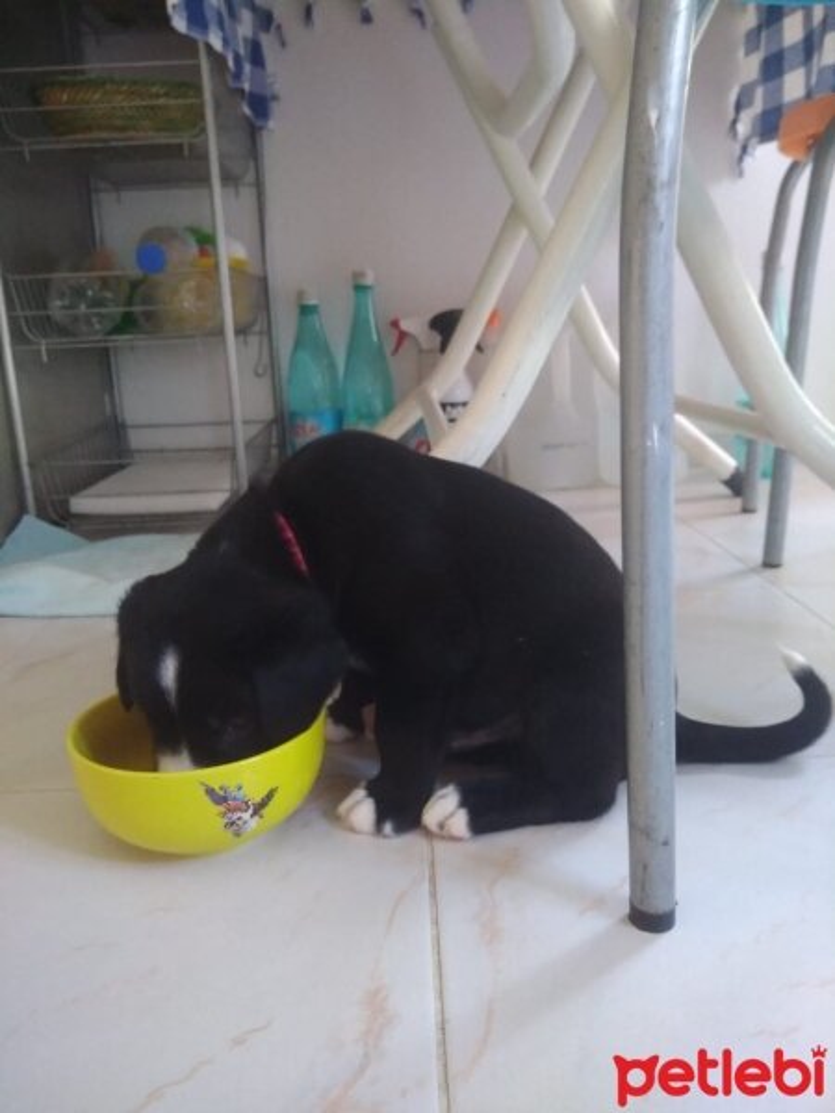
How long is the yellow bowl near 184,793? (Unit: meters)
0.134 m

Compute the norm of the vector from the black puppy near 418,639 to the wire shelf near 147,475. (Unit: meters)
0.954 m

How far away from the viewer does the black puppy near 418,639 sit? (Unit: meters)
0.822 m

